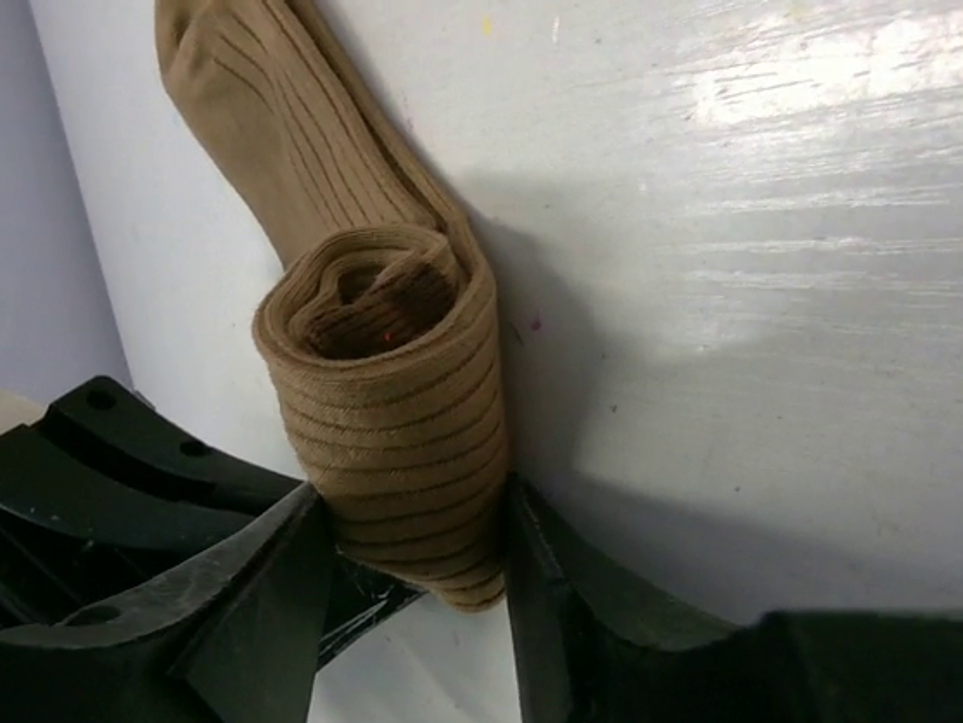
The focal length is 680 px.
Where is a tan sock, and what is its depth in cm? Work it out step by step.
Location: (377, 329)
Edges: (254, 328), (479, 249)
Span in the image = sqrt((479 - 254)^2 + (328 - 249)^2) = 238 px
Physical span: about 4.5 cm
Depth = focal length * physical span / span in the image = 680 * 4.5 / 238 = 12.9 cm
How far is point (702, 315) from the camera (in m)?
0.099
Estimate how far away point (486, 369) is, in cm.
12.4
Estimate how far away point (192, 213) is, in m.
0.316
